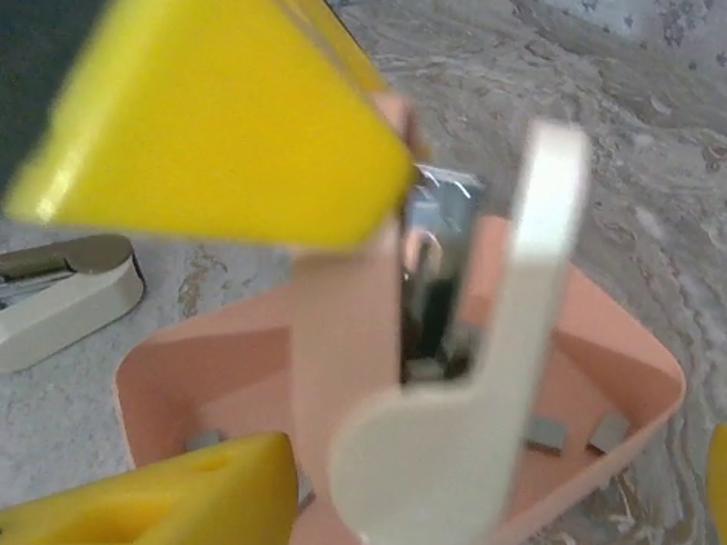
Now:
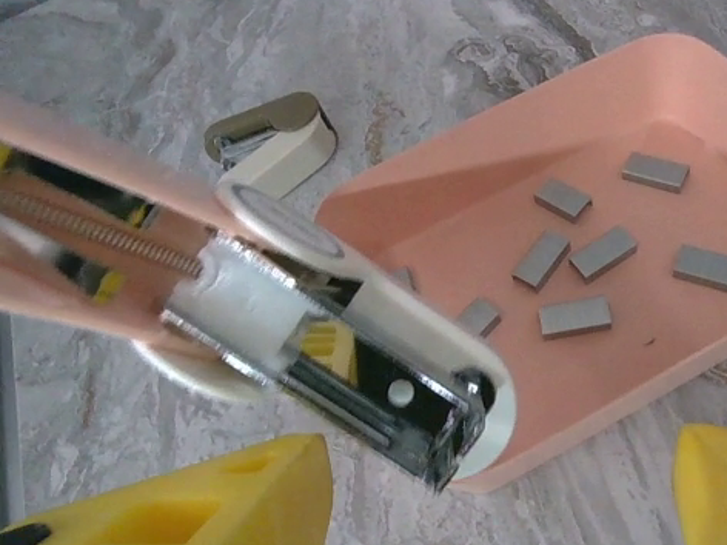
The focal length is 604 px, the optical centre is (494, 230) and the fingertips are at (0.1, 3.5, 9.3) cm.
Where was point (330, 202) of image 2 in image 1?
[137, 353]
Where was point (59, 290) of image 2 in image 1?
out of view
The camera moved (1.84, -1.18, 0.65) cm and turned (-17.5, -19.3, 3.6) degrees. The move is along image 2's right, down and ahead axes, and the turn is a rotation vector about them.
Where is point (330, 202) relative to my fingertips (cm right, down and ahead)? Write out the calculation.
In image 1: (137, 353)
Lens distortion: small
With the camera's turn undone = (137, 353) rotated by (17.5, 19.3, -3.6) degrees = (380, 175)
Parallax in x = 380 - 330 = 50 px
Pixels from centre = 380 - 494 = -114 px
Depth = (focal length × move right - pixels from centre × move ahead) / parallax = (604 × 1.84 - (-114) × 0.65) / 50 = (1111.36 - (-74.1)) / 50 = 1185.46 / 50 = 23.7 cm
Right of the camera = (x - centre x) × depth / focal length = (330 - 494) × 23.7 / 604 = -6.4 cm
Down from the camera = (y - centre y) × depth / focal length = (202 - 230) × 23.7 / 604 = -1.1 cm
From the fingertips = (right, down, depth) - fingertips = (-6.4, -1.1, 23.7) - (0.1, 3.5, 9.3) = (-6.5, -4.6, 14.4) cm
Between the fingers? no
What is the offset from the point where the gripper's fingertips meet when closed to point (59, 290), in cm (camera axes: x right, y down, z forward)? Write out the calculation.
In image 1: out of view, so can't triangulate
Depth by eye ≈ 8.5 cm
Right of the camera = (x - centre x) × depth / focal length = (59 - 494) × 8.5 / 604 = -6.1 cm
Down from the camera = (y - centre y) × depth / focal length = (290 - 230) × 8.5 / 604 = 0.8 cm
From the fingertips = (right, down, depth) - fingertips = (-6.1, 0.8, 8.5) - (0.1, 3.5, 9.3) = (-6.2, -2.7, -0.8) cm
Between the fingers? no
